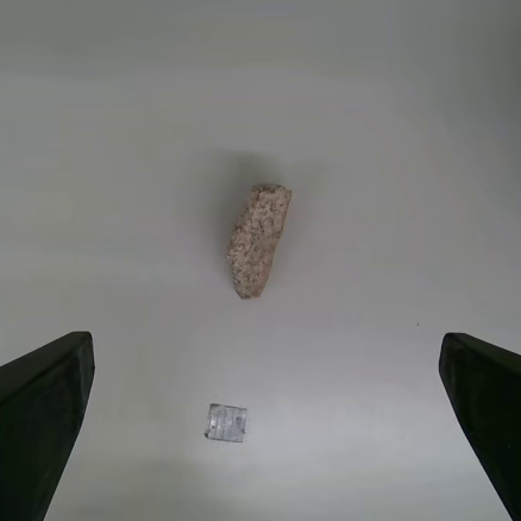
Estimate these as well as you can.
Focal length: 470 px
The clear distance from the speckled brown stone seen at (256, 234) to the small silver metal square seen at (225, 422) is 7.7 centimetres.
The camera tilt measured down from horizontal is 81°.
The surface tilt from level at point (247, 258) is 39°.
